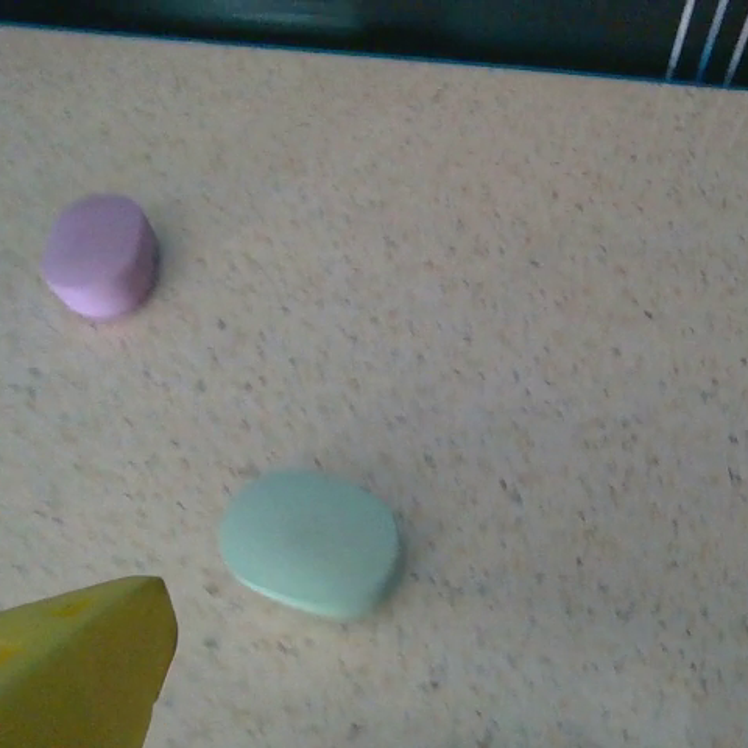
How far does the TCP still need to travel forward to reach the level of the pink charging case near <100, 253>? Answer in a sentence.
For the fingertips to be even with the pink charging case near <100, 253>, the arm must advance 18.6 cm.

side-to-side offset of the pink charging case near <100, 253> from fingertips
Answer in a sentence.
The lateral shift required before the jaws line up with the pink charging case near <100, 253> is 15.7 cm to the left.

